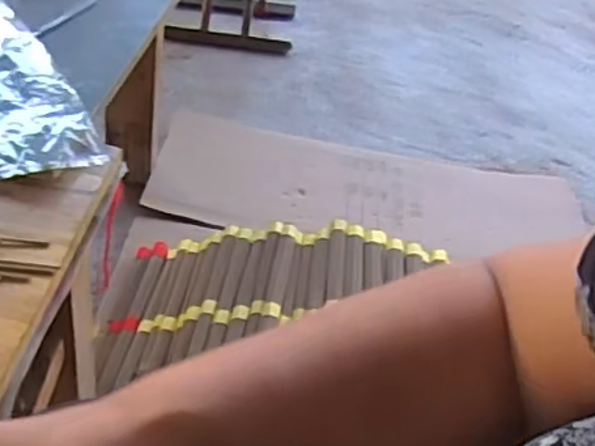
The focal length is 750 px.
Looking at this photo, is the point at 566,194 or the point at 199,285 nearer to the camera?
the point at 199,285

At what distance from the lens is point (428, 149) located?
1.45 metres

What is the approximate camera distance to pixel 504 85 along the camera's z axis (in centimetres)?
166.2

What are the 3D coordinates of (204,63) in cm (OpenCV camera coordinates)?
(-19.7, -33.8, 156.2)

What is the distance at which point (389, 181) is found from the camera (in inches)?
52.53

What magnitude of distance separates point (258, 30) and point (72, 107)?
1172 mm

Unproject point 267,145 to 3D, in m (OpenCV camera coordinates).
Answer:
(-0.055, -0.138, 1.336)

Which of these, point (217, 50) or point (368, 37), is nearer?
point (217, 50)

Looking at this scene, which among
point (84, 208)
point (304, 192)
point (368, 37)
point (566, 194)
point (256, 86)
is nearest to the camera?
point (84, 208)

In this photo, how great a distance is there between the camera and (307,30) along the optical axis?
5.749 feet

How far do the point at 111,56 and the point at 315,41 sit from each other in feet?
3.57

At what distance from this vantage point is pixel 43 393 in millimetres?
649

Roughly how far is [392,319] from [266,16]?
61.13 inches

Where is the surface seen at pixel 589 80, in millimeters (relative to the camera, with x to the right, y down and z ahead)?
(641, -319, 1750)

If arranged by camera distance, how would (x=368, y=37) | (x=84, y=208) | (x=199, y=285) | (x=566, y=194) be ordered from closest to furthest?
(x=84, y=208) → (x=199, y=285) → (x=566, y=194) → (x=368, y=37)

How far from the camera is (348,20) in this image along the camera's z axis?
184.4cm

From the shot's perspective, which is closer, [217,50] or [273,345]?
[273,345]

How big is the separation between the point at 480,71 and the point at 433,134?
0.919 feet

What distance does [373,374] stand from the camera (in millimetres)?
297

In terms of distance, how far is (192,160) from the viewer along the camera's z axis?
4.087 ft

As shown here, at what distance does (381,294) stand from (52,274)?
26.2cm

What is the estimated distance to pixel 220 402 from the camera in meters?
0.27

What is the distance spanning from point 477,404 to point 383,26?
1.60 meters
